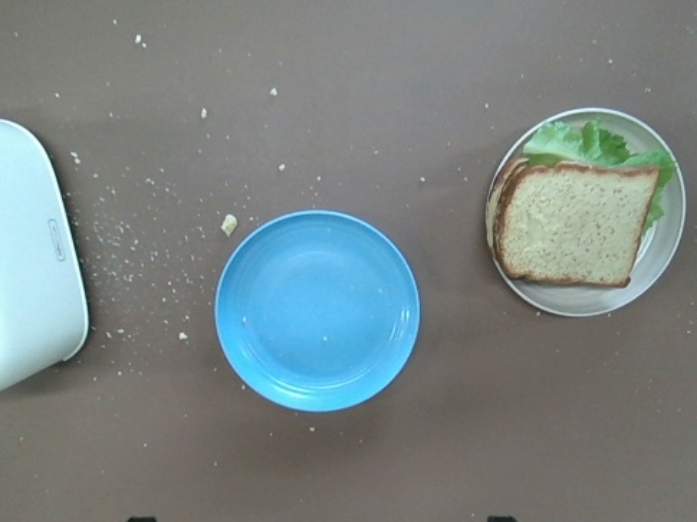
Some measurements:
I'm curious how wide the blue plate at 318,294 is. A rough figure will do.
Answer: ~197 mm
